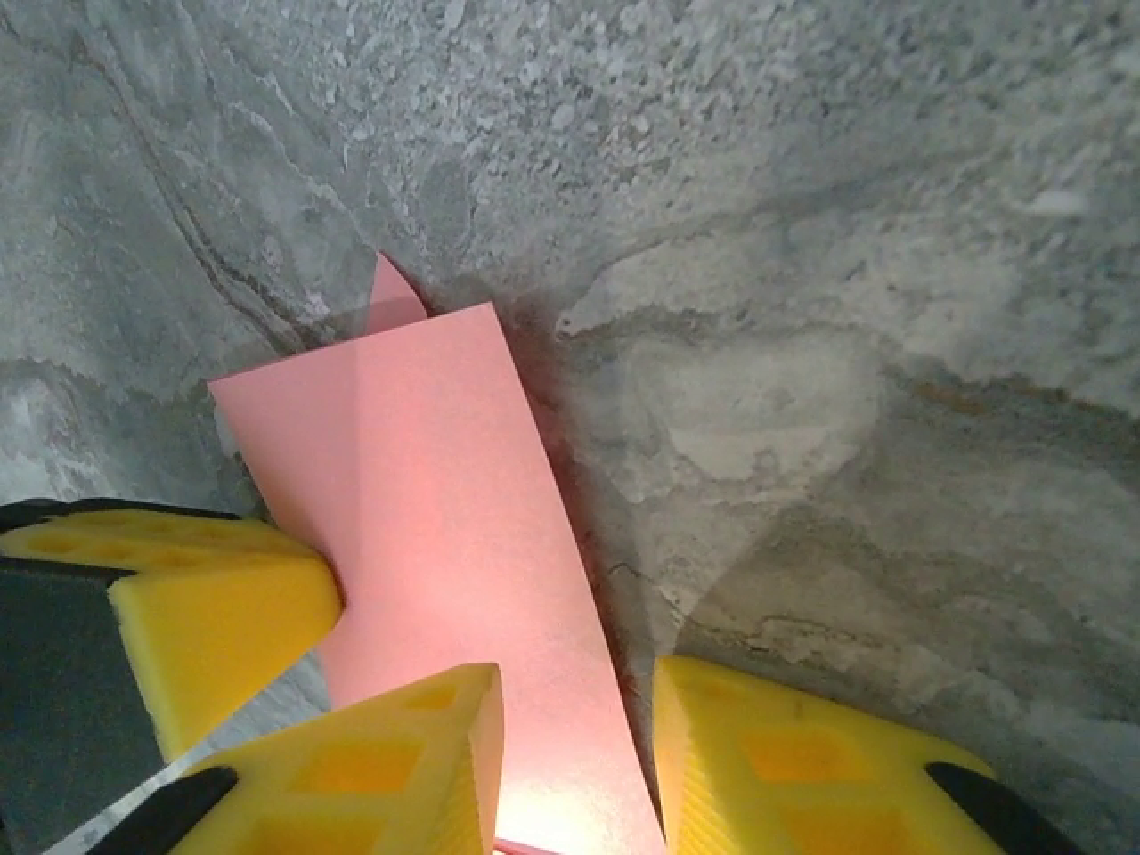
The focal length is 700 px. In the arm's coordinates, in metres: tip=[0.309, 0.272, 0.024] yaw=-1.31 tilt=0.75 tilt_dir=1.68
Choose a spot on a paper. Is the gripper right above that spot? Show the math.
Paper: pixel (394, 453)
Spot straight below the gripper: (613, 665)
Gap right in the picture ≈ -0.045 m
Gap up in the picture ≈ 0.022 m
Picture right, in the arm's axes = (cos(yaw), sin(yaw)) = (cos(-1.31), sin(-1.31)) = (0.258, -0.966)
Picture up, in the arm's axes = (-sin(yaw), cos(yaw)) = (0.966, 0.258)
Move = gap right · picture right + gap up · picture up = -0.045 · (0.258, -0.966) + 0.022 · (0.966, 0.258) = (0.010, 0.049) m
Goal = tip + move = (0.309, 0.272) + (0.010, 0.049) = (0.319, 0.321) m
Length of the move = √(0.010² + 0.049²) = 0.050 m
Lined up (within 0.02 m)? 0.050 ≥ 0.02, so no
